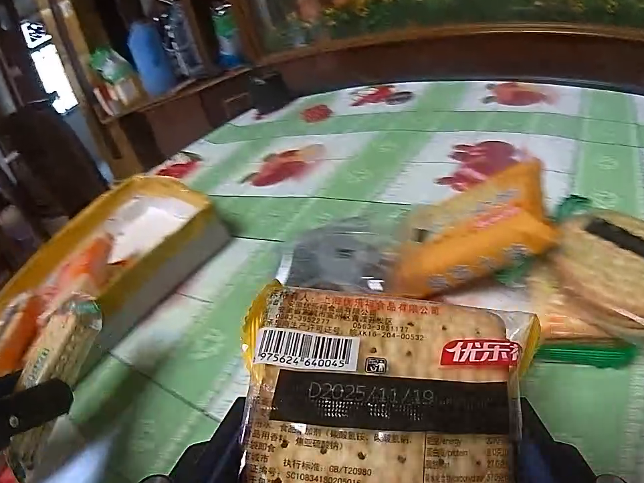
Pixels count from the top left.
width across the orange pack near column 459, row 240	7.9 cm
